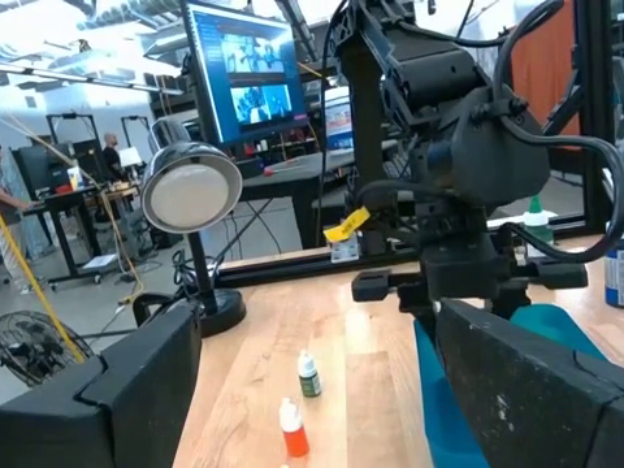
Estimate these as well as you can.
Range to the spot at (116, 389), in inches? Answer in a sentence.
The estimated depth of the spot at (116, 389) from the camera is 2.4 in.
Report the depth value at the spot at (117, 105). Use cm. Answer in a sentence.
The distance between the lens and the spot at (117, 105) is 470.5 cm.
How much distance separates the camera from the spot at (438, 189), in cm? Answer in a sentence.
In this image, the depth of the spot at (438, 189) is roughly 32.6 cm.
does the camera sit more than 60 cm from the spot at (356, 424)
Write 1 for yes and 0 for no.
0
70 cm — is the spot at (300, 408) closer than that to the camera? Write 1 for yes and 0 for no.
1
